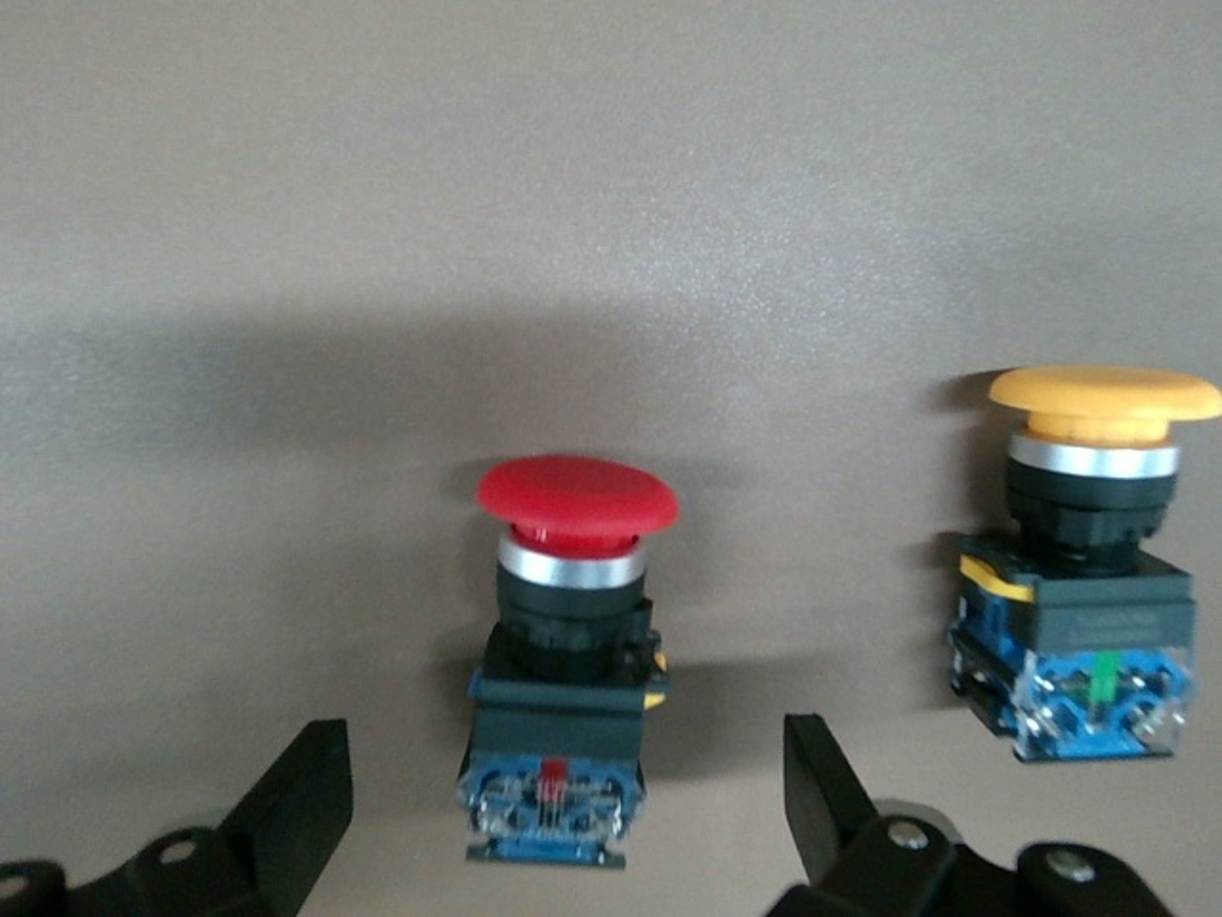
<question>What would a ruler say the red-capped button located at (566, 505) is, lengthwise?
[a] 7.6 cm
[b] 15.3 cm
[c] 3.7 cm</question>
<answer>c</answer>
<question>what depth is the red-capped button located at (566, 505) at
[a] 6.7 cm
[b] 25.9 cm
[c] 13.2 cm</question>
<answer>c</answer>
